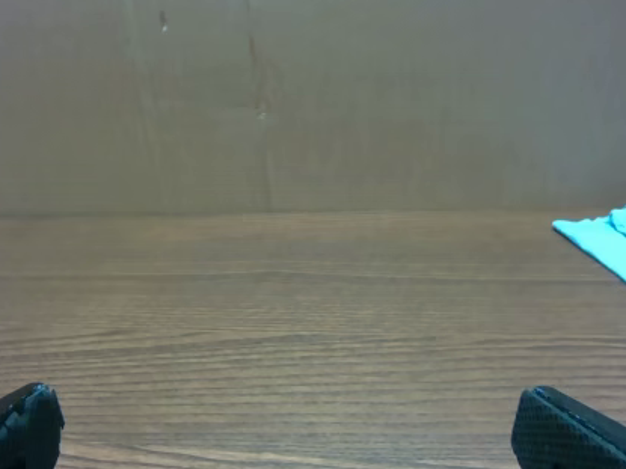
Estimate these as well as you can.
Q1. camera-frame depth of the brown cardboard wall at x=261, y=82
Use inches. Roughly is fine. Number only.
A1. 22

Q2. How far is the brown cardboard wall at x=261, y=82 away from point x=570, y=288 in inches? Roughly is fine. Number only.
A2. 15

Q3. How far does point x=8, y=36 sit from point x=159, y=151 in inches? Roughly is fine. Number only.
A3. 9

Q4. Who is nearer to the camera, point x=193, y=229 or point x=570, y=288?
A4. point x=570, y=288

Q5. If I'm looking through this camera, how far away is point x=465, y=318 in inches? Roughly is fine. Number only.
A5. 17

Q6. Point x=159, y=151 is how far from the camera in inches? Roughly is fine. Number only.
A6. 24

